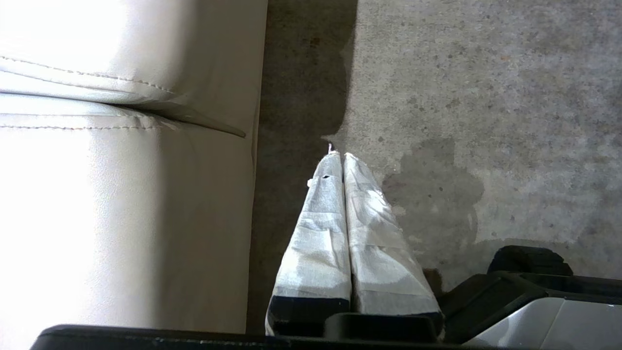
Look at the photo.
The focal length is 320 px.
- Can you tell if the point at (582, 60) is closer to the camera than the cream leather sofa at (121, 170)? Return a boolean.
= false
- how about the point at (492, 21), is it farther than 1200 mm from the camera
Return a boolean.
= false
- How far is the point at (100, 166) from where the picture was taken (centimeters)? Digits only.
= 15.4
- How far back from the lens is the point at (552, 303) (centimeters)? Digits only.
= 32.2
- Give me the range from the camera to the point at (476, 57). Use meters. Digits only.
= 0.552
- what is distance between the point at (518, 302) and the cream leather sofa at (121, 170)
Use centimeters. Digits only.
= 38.3
